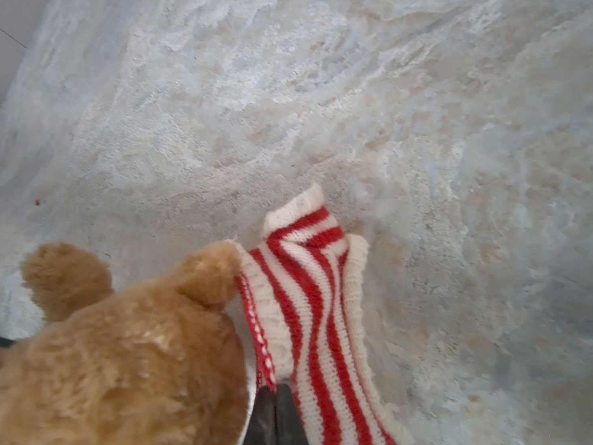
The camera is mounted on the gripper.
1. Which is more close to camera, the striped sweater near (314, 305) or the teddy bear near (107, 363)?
the teddy bear
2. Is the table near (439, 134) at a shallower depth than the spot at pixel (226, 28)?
yes
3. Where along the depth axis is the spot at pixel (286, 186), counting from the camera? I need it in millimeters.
221 millimeters
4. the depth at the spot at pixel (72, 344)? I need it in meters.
0.081 meters
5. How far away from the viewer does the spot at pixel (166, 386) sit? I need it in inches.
3.4 inches
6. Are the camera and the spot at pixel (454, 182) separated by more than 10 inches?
no
